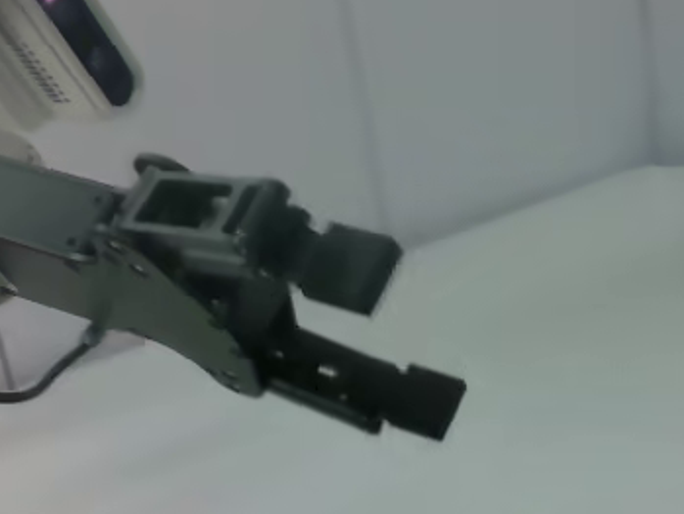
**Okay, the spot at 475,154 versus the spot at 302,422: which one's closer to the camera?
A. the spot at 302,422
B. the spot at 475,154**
A

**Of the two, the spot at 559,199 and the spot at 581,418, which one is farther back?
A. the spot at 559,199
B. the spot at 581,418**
A

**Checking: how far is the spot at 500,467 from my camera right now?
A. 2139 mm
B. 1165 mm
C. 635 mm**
C

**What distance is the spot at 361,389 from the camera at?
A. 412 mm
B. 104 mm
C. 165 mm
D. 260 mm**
A

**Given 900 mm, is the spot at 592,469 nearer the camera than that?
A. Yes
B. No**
A

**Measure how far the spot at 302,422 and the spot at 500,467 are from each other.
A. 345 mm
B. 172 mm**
B

